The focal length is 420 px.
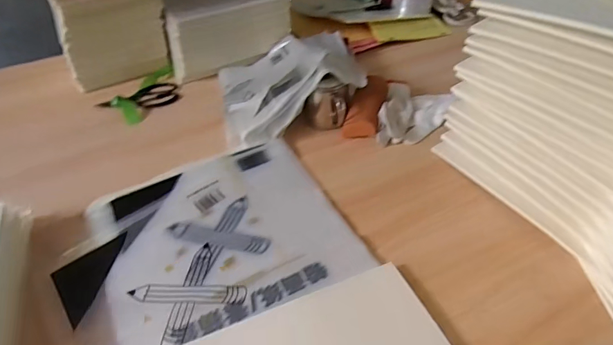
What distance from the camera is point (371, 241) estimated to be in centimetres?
57.9

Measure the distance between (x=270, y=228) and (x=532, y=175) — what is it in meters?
0.368

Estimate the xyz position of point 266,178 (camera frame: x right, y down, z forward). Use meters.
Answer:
(-0.064, 0.010, 0.675)

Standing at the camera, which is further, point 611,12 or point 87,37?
point 87,37

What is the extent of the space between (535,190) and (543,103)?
12.3 cm

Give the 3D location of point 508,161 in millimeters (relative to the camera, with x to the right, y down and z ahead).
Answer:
(288, -16, 593)

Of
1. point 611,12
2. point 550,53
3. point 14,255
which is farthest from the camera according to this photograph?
point 14,255

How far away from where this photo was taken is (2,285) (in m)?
0.498

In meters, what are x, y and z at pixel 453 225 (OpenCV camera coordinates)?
(0.207, 0.075, 0.587)

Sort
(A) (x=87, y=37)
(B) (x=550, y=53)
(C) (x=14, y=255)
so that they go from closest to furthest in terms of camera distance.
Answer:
(B) (x=550, y=53)
(C) (x=14, y=255)
(A) (x=87, y=37)

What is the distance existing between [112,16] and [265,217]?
611 mm

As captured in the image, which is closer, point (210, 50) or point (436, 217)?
point (436, 217)

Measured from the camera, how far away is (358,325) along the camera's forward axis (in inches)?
19.05

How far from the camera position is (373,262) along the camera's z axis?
53.6 centimetres

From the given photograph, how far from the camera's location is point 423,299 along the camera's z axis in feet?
1.655

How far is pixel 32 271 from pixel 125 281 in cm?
13.8

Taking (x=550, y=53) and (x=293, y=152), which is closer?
(x=550, y=53)

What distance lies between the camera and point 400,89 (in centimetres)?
81.7

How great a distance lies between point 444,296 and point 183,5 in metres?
0.835

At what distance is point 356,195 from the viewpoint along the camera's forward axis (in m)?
0.651

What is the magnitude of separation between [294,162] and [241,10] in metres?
0.435

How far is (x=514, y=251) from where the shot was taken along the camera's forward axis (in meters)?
0.537

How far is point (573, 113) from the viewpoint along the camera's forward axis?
1.583 feet
